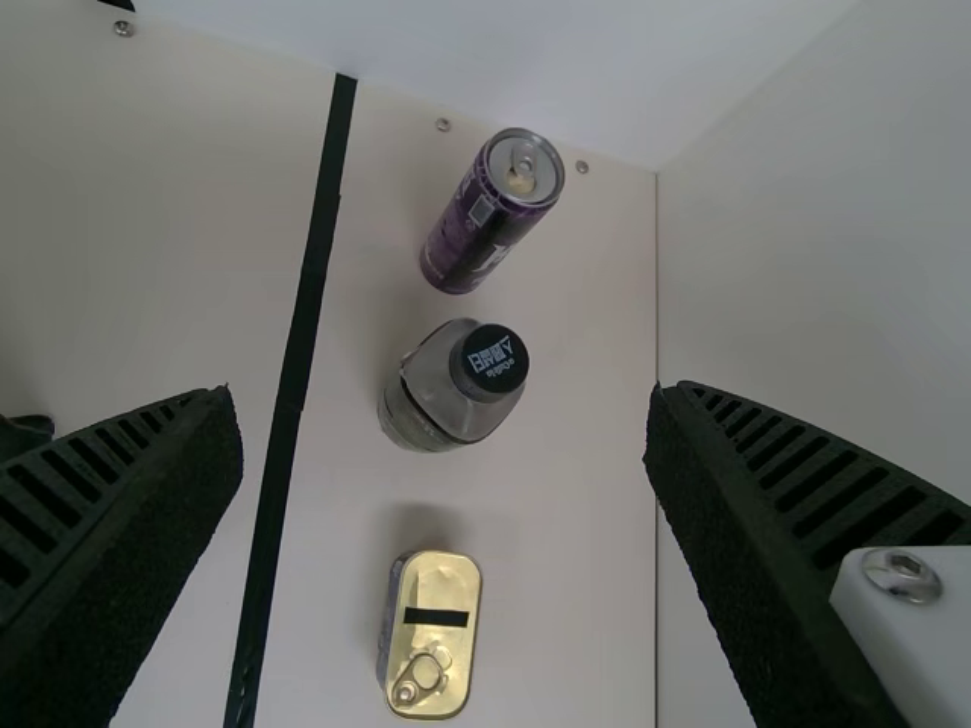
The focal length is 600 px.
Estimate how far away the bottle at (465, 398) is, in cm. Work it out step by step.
True size: about 6.5 cm
Edges: (416, 349), (495, 428)
Size in the image = sqrt((495 - 416)^2 + (428 - 349)^2) = 112 px
Depth = focal length * true size / size in the image = 600 * 6.5 / 112 = 34.8 cm
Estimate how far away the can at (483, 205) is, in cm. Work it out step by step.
True size: about 5.2 cm
Edges: (460, 185), (520, 239)
Size in the image = sqrt((520 - 460)^2 + (239 - 185)^2) = 81 px
Depth = focal length * true size / size in the image = 600 * 5.2 / 81 = 38.5 cm
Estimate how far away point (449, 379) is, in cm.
32.5
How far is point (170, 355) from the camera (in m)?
0.41
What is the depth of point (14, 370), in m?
0.38
